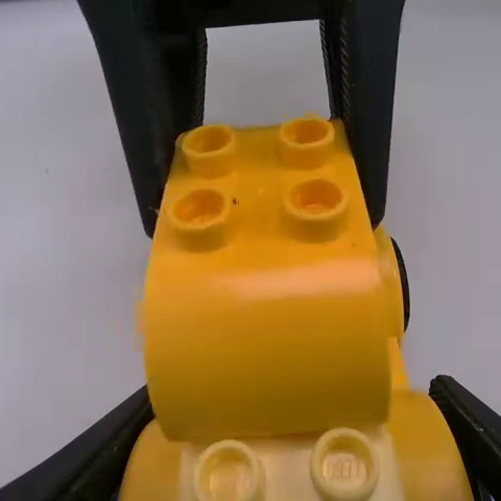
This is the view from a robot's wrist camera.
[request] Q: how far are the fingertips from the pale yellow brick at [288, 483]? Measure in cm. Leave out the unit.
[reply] 3.7
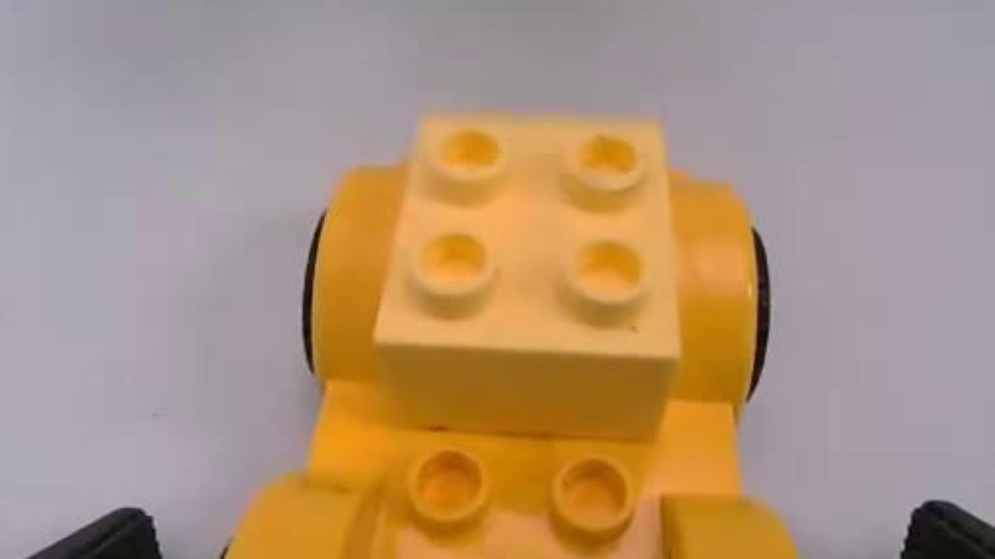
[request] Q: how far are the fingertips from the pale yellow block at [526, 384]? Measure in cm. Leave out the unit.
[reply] 2.4
